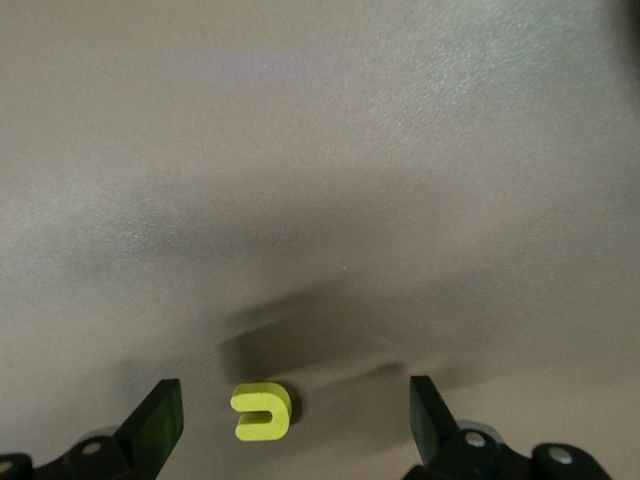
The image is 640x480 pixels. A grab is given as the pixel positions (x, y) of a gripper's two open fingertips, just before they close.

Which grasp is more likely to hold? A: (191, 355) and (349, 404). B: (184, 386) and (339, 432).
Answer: B

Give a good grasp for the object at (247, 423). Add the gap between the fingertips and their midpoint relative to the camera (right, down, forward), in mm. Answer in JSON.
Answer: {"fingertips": [[211, 409], [317, 410]], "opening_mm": 46, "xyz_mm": [-25, 72, 166]}

